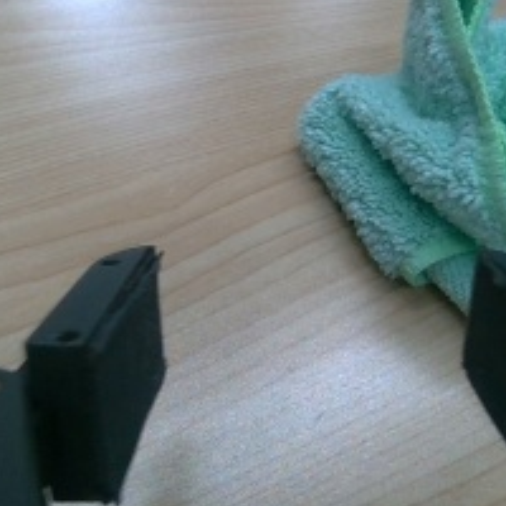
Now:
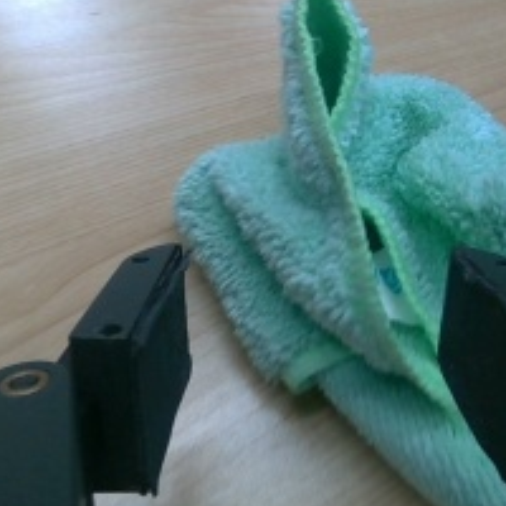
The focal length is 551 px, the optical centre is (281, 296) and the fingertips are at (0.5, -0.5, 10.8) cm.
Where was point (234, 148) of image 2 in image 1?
[360, 76]
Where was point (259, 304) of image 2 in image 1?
[384, 205]
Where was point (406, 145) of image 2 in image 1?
out of view
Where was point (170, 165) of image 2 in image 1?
[289, 100]
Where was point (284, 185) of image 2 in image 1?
[409, 106]
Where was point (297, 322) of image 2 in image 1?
[420, 219]
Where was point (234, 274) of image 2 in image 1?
[360, 181]
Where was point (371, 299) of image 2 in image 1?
[502, 184]
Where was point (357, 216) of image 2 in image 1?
[492, 116]
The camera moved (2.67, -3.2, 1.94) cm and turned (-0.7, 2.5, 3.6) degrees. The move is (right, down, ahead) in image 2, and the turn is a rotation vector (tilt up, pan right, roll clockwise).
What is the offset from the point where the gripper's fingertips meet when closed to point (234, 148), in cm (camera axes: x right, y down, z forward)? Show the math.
Same point in image 1: (360, 76)
Lens distortion: small
Corrected for the turn = (360, 76) rotated by (0.7, -2.5, -3.6) degrees = (322, 65)
Shift in x = 322 - 234 = 88 px
Pixels from centre = 322 - 281 = 41 px
Depth = (focal length * move right - pixels from centre * move ahead) / shift = (551 * 2.67 - 41 * 1.94) / 88 = (1471.17 - 79.54) / 88 = 1391.63 / 88 = 15.8 cm
Right of the camera = (x - centre x) * depth / focal length = (234 - 281) * 15.8 / 551 = -1.3 cm
Down from the camera = (y - centre y) * depth / focal length = (148 - 296) * 15.8 / 551 = -4.2 cm
From the fingertips = (right, down, depth) - fingertips = (-1.3, -4.2, 15.8) - (0.5, -0.5, 10.8) = (-1.8, -3.7, 5.0) cm
Would closing now pinch that exact spot? no
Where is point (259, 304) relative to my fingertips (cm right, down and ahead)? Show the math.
Same point in image 1: (384, 205)
Lens distortion: small
Corrected for the turn = (384, 205) rotated by (0.7, -2.5, -3.6) degrees = (353, 193)
Shift in y = 193 - 304 = -111 px
Pixels from centre = 193 - 296 = -103 px
Depth = (focal length * move down - pixels from centre * move ahead) / shift = (551 * (-3.2) - (-103) * 1.94) / (-111) = (-1763.2 - (-199.82)) / (-111) = -1563.38 / (-111) = 14.1 cm
Right of the camera = (x - centre x) * depth / focal length = (259 - 281) * 14.1 / 551 = -0.6 cm
Down from the camera = (y - centre y) * depth / focal length = (304 - 296) * 14.1 / 551 = 0.2 cm
From the fingertips = (right, down, depth) - fingertips = (-0.6, 0.2, 14.1) - (0.5, -0.5, 10.8) = (-1.1, 0.7, 3.3) cm
Would closing now pinch that exact spot? no
